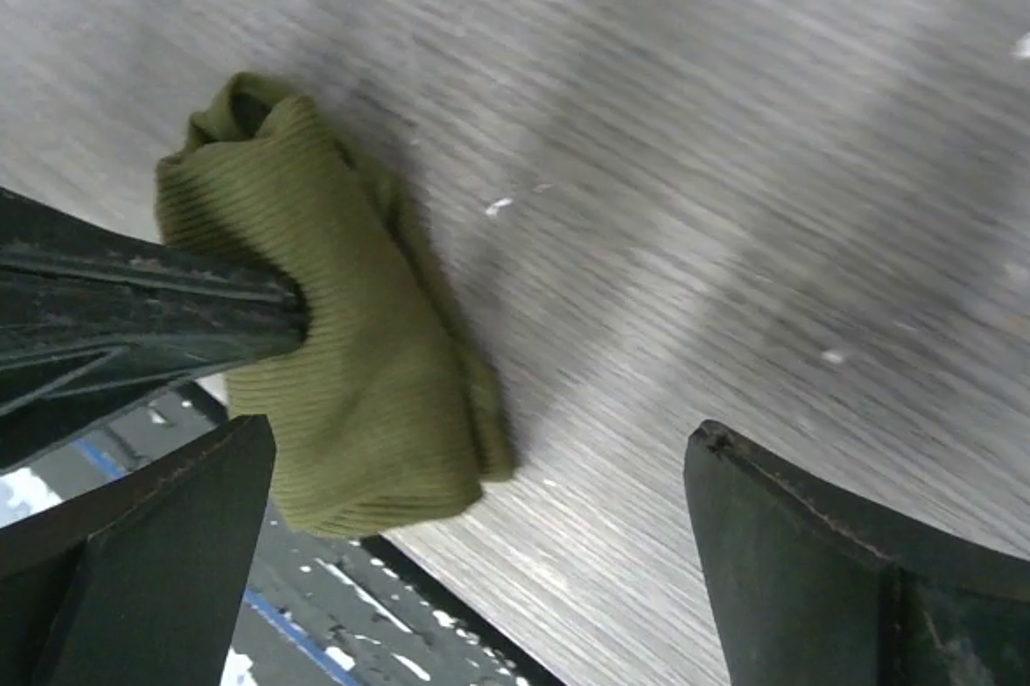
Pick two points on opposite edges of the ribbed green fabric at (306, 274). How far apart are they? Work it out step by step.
Actual size ≈ 11.5 cm
Edges: (221, 93), (423, 520)
Apparent size = √((423 − 221)² + (520 − 93)²) = 472 px
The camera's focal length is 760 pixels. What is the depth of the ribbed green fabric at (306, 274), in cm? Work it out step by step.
Distance = focal length × actual size ÷ apparent size = 760 × 11.5 ÷ 472 = 18.5 cm
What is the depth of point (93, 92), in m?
0.231
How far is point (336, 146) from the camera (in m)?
0.171
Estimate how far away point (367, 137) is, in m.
0.186
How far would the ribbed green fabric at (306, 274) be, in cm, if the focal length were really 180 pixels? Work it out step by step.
Distance = focal length × actual size ÷ apparent size = 180 × 11.5 ÷ 472 = 4.4 cm
